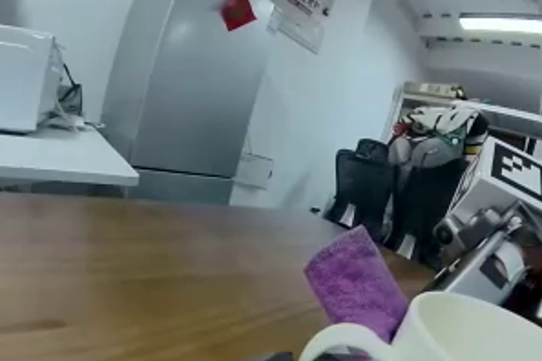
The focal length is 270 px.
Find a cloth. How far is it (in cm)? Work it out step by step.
Position in the image: (351, 278)
Edges: (325, 311), (389, 272)
Size in pixels = sqrt((389 - 325)^2 + (311 - 272)^2) = 75 px
Actual size ≈ 4.7 cm
Depth = focal length * actual size / size in pixels = 270 * 4.7 / 75 = 16.9 cm
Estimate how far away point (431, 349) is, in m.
0.086
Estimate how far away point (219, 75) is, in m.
1.055
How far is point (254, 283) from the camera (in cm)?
27.6
